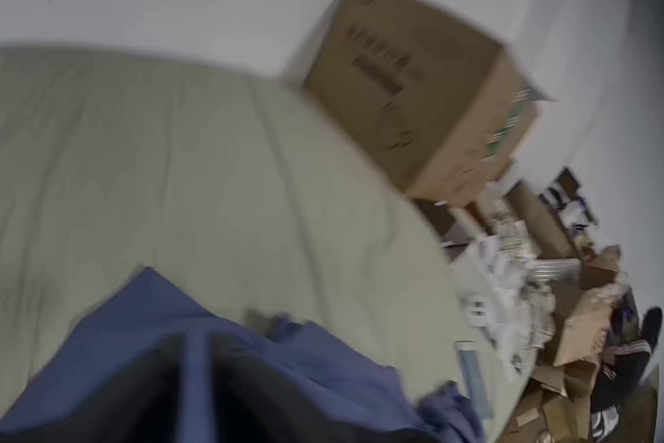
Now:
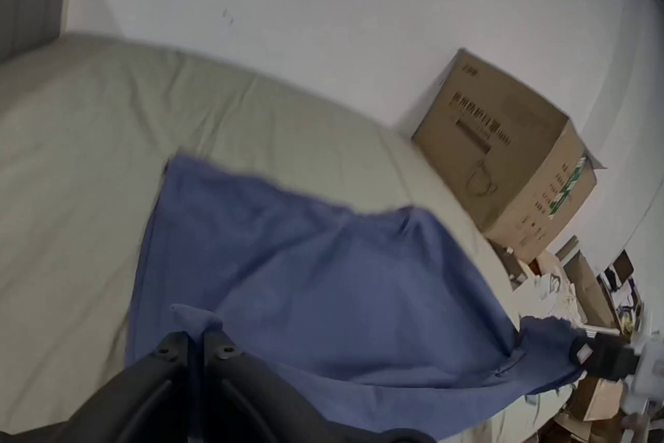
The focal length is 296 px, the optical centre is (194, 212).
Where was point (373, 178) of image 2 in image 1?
[224, 171]
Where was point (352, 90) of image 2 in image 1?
[218, 42]
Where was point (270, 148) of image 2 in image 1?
[47, 177]
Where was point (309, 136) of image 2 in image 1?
[126, 130]
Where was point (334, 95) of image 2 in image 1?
[195, 52]
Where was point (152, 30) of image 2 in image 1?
out of view
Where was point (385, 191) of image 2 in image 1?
[241, 188]
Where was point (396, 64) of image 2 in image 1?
[272, 2]
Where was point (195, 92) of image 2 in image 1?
out of view
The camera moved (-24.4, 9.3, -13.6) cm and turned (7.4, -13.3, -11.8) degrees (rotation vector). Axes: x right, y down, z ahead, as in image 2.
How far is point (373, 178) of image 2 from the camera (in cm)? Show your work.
Same point in image 1: (224, 171)
Lens distortion: too large to triangulate
Depth ≈ 59.4 cm
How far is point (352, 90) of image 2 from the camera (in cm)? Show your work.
Same point in image 1: (218, 42)
Lens distortion: too large to triangulate
Depth ≈ 98.3 cm
